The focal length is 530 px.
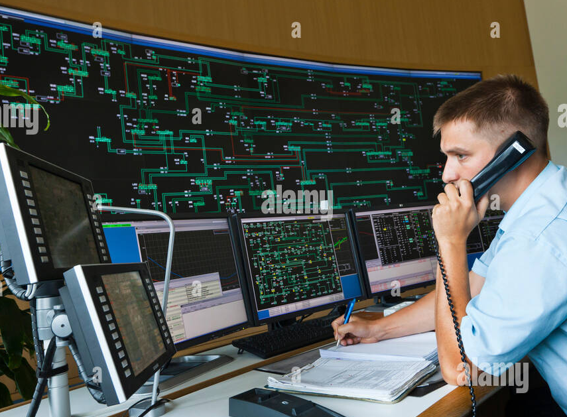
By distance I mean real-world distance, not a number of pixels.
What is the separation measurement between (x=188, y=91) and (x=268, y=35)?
0.85m

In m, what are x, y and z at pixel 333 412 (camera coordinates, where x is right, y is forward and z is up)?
(0.09, 0.94, -0.37)

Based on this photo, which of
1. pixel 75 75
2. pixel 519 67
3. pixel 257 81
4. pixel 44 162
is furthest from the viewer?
pixel 519 67

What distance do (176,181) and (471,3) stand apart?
333cm

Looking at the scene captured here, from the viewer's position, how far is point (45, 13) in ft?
8.55

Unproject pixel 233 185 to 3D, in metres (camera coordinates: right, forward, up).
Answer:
(-0.30, 3.19, 0.13)

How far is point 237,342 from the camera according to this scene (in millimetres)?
1659

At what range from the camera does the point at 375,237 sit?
6.89 ft

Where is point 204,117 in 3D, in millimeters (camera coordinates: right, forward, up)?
(-457, 3128, 525)

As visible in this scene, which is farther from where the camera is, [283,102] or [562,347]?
[283,102]

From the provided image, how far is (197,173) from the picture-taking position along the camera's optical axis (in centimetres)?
303

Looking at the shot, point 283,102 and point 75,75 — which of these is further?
point 283,102

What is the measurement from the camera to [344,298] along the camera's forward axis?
194 cm

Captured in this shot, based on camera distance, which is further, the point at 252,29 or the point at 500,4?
the point at 500,4

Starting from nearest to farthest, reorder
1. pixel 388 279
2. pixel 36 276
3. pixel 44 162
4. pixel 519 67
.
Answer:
1. pixel 36 276
2. pixel 44 162
3. pixel 388 279
4. pixel 519 67

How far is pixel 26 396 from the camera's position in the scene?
5.73 ft

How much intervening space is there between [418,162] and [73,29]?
256 cm

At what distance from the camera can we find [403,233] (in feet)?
7.21

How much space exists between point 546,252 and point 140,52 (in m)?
2.50

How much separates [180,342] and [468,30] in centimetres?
417

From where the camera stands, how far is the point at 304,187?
3528 mm

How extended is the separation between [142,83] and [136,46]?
21cm

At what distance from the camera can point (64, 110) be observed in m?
2.59
